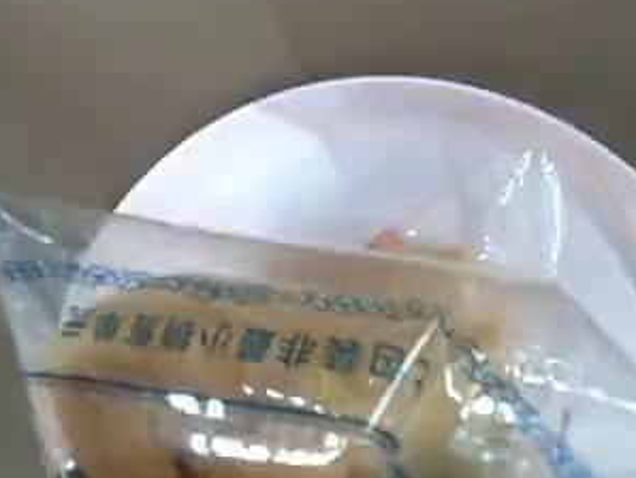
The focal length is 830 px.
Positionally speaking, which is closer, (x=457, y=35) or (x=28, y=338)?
(x=28, y=338)

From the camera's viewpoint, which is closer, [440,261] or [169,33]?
[440,261]

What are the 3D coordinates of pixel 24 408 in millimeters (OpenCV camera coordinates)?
(-90, 51, 254)

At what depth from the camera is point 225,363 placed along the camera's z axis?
132 millimetres

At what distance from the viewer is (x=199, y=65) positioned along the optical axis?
0.24 meters

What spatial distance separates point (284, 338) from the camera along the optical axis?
13.6 cm

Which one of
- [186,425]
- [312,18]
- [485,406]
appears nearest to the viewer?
[186,425]

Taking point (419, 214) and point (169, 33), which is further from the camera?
point (169, 33)

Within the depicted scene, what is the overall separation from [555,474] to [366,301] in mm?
74

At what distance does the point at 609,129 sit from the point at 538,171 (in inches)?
1.04

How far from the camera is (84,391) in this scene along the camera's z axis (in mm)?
128

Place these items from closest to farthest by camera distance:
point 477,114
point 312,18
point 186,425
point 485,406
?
point 186,425, point 485,406, point 477,114, point 312,18

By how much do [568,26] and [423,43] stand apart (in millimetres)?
39

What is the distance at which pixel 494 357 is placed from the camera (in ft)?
0.62

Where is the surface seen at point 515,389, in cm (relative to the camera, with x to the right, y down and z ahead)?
(4.3, 3.2, 18.9)

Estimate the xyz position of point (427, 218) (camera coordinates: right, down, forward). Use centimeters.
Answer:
(2.8, -0.6, 21.9)

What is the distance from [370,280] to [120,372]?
7.5 cm

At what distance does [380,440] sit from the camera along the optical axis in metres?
0.13

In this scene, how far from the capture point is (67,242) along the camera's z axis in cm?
19.3

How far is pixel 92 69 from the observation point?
0.822ft

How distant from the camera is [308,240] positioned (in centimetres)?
22.8

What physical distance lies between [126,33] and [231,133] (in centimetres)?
5.5

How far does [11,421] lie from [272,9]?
0.15 metres
